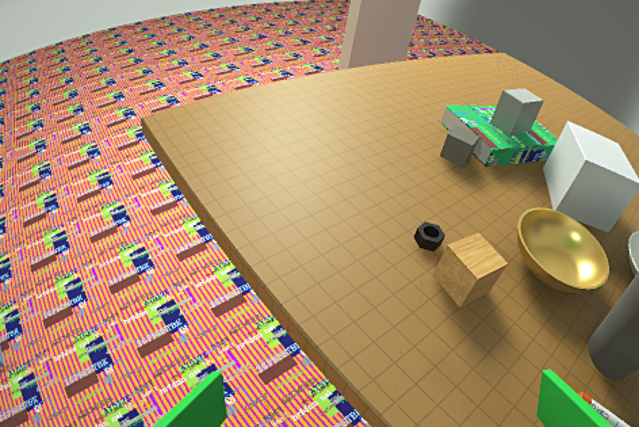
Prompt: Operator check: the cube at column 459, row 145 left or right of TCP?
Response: right

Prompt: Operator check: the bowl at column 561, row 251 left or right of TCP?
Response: right

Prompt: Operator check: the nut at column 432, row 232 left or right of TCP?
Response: right

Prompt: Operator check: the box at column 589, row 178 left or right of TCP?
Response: right

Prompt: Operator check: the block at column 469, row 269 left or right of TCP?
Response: right

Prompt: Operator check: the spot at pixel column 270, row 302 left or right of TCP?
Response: left

